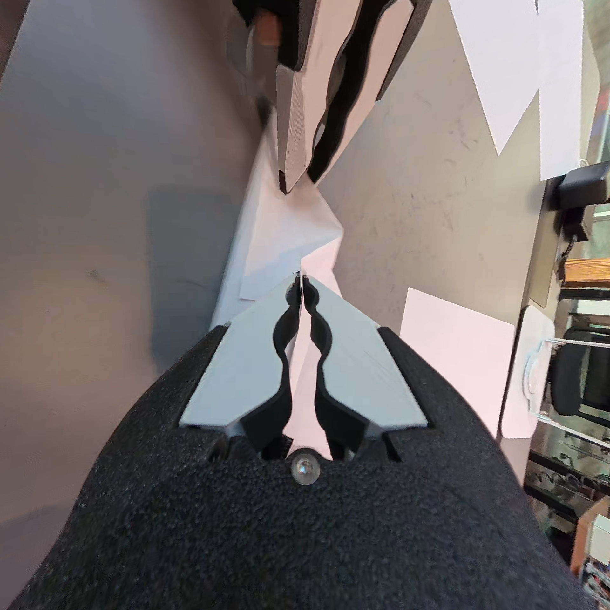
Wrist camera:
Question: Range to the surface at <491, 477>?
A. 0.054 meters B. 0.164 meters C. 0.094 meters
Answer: A

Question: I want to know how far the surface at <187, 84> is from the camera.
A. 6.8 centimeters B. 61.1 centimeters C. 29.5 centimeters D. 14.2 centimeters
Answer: D

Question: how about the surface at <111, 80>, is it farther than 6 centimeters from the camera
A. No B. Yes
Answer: B

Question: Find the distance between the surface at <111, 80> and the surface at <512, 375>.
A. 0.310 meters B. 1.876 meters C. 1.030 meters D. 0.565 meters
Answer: D

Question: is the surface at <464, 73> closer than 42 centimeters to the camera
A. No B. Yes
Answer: B

